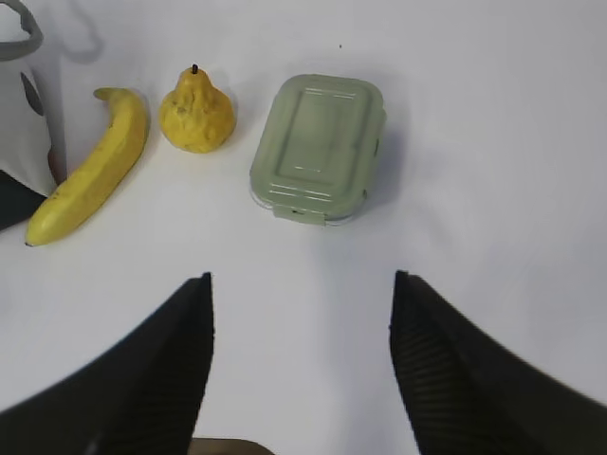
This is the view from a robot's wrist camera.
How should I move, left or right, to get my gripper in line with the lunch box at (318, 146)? right
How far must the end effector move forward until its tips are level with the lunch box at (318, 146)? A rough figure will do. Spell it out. twelve inches
